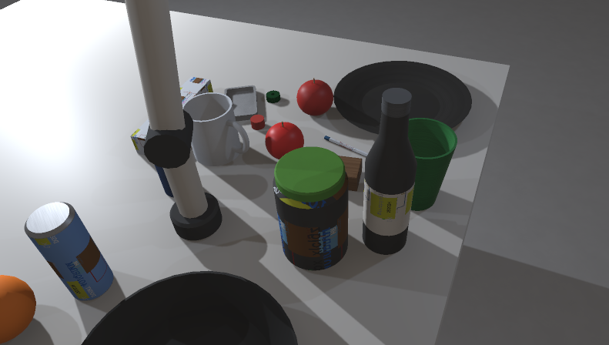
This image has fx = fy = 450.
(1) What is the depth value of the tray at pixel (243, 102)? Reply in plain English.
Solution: In this image, the depth of the tray at pixel (243, 102) is roughly 880 millimetres.
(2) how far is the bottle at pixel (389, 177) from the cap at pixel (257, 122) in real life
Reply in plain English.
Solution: Straight-line distance, the cap at pixel (257, 122) to the bottle at pixel (389, 177): 362 millimetres.
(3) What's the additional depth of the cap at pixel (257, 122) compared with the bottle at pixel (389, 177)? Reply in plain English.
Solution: The distance from the camera to the cap at pixel (257, 122) exceeds that to the bottle at pixel (389, 177) by 299 millimetres.
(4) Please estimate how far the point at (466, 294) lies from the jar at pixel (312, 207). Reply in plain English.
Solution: A string stretched from the point at (466, 294) to the jar at pixel (312, 207) would measure 998 millimetres.
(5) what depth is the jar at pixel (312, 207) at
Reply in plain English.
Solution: From where the picture was taken, the jar at pixel (312, 207) is about 504 millimetres away.
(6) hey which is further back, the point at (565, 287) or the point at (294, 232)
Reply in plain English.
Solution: For the point at (565, 287) versus the point at (294, 232), the deeper object is the point at (565, 287).
